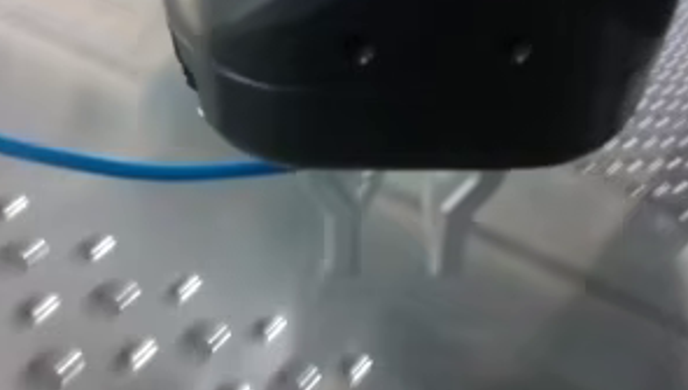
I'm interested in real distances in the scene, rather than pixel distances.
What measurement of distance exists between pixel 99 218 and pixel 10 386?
47mm

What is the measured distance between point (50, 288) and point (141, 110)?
0.070 metres

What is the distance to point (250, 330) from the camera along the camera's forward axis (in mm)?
145

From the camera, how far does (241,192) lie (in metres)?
0.180

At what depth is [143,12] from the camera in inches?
9.37

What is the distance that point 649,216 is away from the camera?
0.826 ft

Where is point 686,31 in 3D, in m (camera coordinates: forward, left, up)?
(0.489, -0.233, 0.110)

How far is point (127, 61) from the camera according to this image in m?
0.211

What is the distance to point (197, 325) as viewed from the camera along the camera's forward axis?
0.141 meters

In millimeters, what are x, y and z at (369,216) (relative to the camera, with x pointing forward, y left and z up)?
(192, -7, -6)

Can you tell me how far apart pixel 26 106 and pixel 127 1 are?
0.076 meters

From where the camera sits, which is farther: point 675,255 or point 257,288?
point 675,255

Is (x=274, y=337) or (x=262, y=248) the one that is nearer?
(x=274, y=337)

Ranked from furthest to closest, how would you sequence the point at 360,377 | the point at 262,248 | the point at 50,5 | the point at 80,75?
the point at 50,5, the point at 80,75, the point at 262,248, the point at 360,377

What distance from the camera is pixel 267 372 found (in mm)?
138

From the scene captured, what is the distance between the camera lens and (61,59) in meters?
0.199

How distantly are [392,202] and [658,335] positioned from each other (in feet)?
0.270

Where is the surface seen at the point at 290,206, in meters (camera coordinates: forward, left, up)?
(0.183, 0.014, -0.003)

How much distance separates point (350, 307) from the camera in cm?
16.2

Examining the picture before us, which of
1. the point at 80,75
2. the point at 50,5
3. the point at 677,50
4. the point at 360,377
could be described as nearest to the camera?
the point at 360,377

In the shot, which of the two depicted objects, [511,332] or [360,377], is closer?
[360,377]

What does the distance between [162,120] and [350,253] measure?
6.4 centimetres
